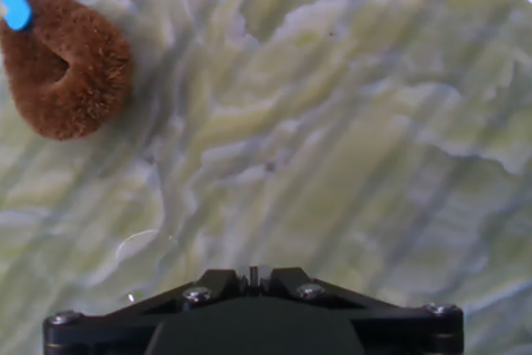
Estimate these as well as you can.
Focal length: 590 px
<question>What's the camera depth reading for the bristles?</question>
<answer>36 centimeters.</answer>
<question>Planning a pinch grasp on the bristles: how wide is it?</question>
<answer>8 centimeters.</answer>
